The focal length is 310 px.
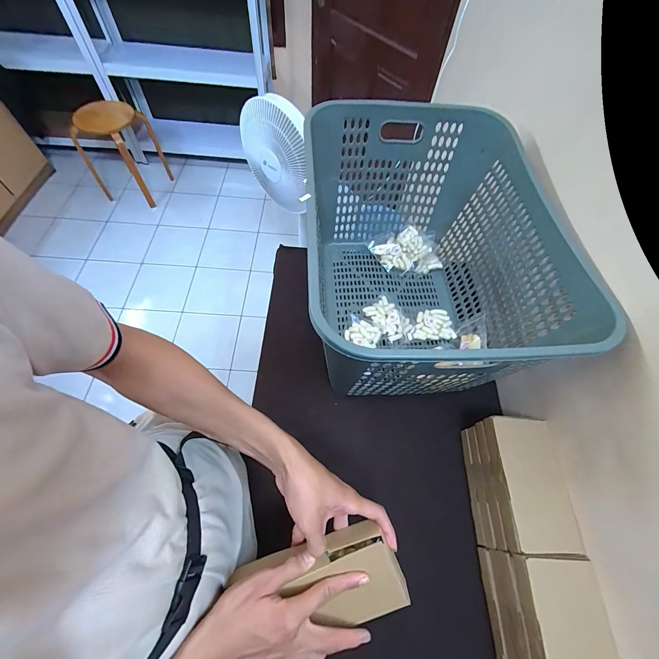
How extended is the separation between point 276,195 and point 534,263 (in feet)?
2.847

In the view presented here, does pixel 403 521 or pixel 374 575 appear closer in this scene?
pixel 374 575

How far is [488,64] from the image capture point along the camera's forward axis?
1.355 meters

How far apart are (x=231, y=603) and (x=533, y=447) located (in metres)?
0.496

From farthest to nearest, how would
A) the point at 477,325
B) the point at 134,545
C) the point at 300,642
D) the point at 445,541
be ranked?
the point at 477,325
the point at 445,541
the point at 300,642
the point at 134,545

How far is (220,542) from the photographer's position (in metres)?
0.374

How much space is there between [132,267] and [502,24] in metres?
2.119

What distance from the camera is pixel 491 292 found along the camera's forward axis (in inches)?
27.24

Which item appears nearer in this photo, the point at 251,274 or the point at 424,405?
the point at 424,405

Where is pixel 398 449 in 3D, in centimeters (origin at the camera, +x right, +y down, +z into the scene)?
(15.2, 26.3, 68.6)

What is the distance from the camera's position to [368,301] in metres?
0.811

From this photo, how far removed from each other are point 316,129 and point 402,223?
0.333 metres

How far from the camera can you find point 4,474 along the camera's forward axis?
7.00 inches

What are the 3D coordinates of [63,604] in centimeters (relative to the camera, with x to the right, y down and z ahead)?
(-18.1, 18.7, 21.3)

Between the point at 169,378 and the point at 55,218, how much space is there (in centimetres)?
247.3

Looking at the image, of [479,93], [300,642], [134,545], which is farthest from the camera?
[479,93]

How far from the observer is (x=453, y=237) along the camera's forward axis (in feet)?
2.750

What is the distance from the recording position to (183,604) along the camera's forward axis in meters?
0.314

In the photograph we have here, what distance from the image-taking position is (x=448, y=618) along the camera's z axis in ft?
1.819

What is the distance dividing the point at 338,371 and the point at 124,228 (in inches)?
82.30

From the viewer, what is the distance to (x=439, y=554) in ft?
2.006

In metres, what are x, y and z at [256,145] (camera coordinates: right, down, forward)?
(-0.240, -0.602, 1.026)
